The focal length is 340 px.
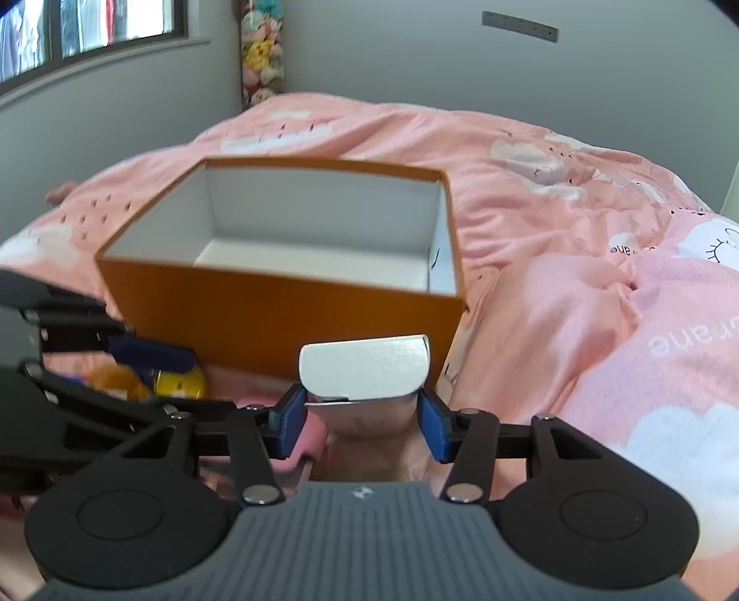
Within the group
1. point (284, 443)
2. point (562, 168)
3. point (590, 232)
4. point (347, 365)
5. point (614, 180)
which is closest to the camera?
point (284, 443)

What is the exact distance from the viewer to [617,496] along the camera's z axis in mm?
46

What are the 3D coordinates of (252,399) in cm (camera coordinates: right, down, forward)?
(-9.5, 7.4, 27.6)

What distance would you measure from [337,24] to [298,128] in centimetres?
142.9

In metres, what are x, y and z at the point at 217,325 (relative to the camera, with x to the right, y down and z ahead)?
(-0.115, 0.011, 0.254)

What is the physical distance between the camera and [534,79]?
140.8cm

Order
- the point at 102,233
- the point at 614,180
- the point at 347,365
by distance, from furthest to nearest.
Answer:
the point at 614,180 > the point at 102,233 > the point at 347,365

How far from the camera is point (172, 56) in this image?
118.0 centimetres

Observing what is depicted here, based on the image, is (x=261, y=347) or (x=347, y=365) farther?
(x=261, y=347)

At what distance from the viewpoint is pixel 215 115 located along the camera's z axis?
1665 mm

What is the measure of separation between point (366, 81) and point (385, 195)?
1.82 meters

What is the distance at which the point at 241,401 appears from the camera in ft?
0.90

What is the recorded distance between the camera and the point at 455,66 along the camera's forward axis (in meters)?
1.52

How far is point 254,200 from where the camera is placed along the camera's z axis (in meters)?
0.41

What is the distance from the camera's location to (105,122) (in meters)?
1.01

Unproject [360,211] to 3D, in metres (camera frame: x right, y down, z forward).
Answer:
(-0.006, -0.119, 0.401)

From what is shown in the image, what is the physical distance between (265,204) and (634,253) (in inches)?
22.92

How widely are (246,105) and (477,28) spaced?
146.3 cm

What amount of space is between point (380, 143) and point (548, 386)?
48.6 cm

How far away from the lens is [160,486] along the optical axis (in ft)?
0.17

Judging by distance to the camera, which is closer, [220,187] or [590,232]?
[220,187]

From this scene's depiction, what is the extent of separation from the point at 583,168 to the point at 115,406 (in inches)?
35.29

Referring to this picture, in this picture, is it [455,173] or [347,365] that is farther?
[455,173]
